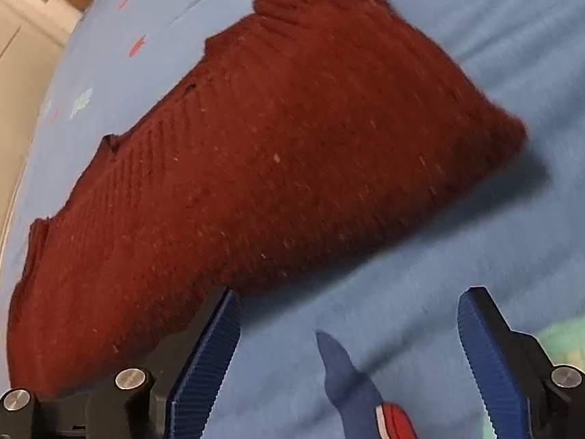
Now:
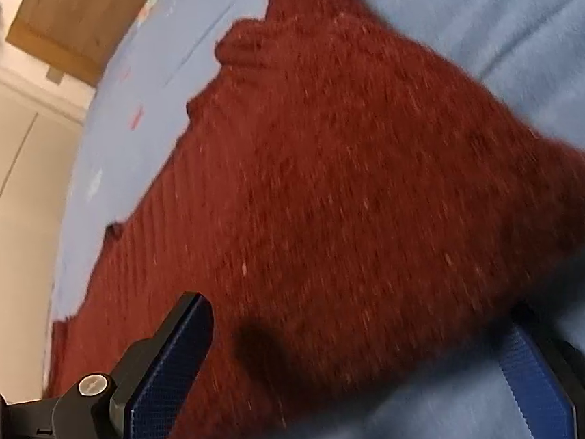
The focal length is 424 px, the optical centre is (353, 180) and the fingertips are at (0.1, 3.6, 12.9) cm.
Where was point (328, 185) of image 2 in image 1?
[347, 110]
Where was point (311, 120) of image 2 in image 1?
[339, 68]
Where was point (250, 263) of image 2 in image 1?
[281, 155]
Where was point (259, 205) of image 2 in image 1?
[292, 118]
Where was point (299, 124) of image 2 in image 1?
[329, 69]
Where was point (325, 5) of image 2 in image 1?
out of view
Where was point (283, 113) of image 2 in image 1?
[315, 60]
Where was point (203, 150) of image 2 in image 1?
[230, 77]
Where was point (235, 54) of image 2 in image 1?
[272, 8]
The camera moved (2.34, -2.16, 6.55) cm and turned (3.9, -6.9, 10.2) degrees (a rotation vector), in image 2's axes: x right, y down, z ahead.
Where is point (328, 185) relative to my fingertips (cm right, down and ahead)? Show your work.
Same point in image 1: (347, 110)
Lens distortion: small
With the camera's turn undone = (347, 110) rotated by (-3.9, 6.9, -10.2) degrees = (388, 137)
Shift in x = 388 - 328 = 60 px
Pixels from centre = 388 - 353 = 35 px
Depth = (focal length * move right - pixels from centre * move ahead) / shift = (424 * 2.34 - 35 * 6.55) / 60 = (992.16 - 229.25) / 60 = 762.91 / 60 = 12.7 cm
Right of the camera = (x - centre x) * depth / focal length = (328 - 353) * 12.7 / 424 = -0.7 cm
Down from the camera = (y - centre y) * depth / focal length = (185 - 180) * 12.7 / 424 = 0.1 cm
From the fingertips = (right, down, depth) - fingertips = (-0.7, 0.1, 12.7) - (0.1, 3.6, 12.9) = (-0.8, -3.5, -0.2) cm
If I closed now, would that point be between the fingertips? no
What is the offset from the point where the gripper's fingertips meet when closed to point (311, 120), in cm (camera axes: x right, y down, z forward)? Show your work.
Same point in image 1: (339, 68)
Lens distortion: small
With the camera's turn undone = (339, 68) rotated by (-3.9, 6.9, -10.2) degrees = (373, 98)
Shift in x = 373 - 311 = 62 px
Pixels from centre = 373 - 353 = 20 px
Depth = (focal length * move right - pixels from centre * move ahead) / shift = (424 * 2.34 - 20 * 6.55) / 62 = (992.16 - 131) / 62 = 861.16 / 62 = 13.9 cm
Right of the camera = (x - centre x) * depth / focal length = (311 - 353) * 13.9 / 424 = -1.4 cm
Down from the camera = (y - centre y) * depth / focal length = (120 - 180) * 13.9 / 424 = -2.0 cm
From the fingertips = (right, down, depth) - fingertips = (-1.4, -2.0, 13.9) - (0.1, 3.6, 12.9) = (-1.5, -5.6, 1.0) cm
If I closed now, would that point be between the fingertips? no
